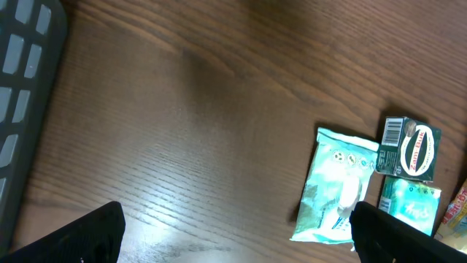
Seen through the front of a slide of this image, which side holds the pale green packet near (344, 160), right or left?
right
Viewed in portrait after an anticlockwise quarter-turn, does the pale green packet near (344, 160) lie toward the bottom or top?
top
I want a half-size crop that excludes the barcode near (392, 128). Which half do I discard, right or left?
right
